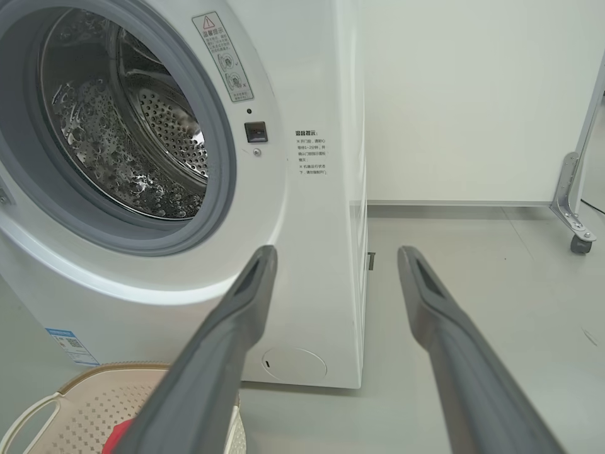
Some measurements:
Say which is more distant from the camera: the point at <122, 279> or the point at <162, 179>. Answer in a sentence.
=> The more distant is the point at <162, 179>.
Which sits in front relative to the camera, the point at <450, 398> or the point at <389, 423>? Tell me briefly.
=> The point at <450, 398>, by the look of it.
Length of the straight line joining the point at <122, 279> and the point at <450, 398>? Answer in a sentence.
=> My estimate is 20.2 inches.
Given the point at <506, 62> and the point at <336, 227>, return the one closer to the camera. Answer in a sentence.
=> It's the point at <336, 227>.
